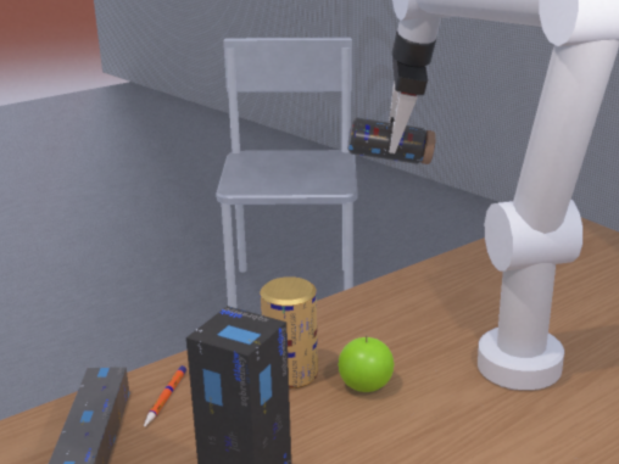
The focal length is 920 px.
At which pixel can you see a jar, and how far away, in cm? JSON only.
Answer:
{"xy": [379, 141], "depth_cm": 151.2}

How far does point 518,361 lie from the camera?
1.08 meters

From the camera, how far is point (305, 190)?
9.376ft

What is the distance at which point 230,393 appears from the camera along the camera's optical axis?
837 millimetres

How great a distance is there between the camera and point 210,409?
2.819ft

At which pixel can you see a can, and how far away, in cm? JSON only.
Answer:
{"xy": [301, 322], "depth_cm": 106.1}

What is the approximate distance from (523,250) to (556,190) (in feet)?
0.26

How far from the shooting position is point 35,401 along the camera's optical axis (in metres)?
2.65

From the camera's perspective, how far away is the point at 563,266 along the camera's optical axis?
1.38 m

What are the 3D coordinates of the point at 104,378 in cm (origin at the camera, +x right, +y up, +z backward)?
(-23.7, -16.9, -106.1)

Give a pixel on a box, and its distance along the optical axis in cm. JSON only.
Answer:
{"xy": [241, 412], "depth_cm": 83.9}

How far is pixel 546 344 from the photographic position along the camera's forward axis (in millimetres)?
1096

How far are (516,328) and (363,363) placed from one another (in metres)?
0.19

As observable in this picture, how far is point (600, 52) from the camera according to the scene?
0.86m

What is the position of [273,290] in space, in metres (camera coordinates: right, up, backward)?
(-0.042, -0.069, -1.071)

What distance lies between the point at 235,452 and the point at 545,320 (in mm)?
419

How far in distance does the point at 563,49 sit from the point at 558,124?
80mm
